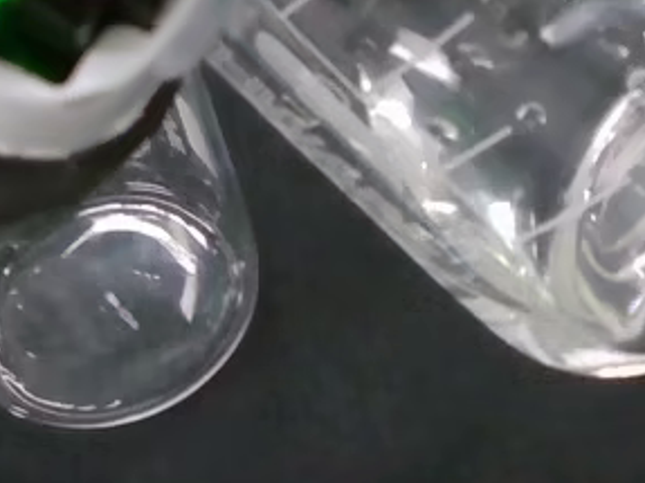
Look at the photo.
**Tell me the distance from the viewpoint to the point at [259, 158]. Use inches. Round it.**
11 inches

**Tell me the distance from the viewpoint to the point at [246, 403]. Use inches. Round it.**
10 inches

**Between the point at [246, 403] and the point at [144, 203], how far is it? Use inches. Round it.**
2 inches

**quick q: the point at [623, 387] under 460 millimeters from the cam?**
yes

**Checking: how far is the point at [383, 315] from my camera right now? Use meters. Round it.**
0.26 meters

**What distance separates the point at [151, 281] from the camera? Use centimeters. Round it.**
27 centimeters

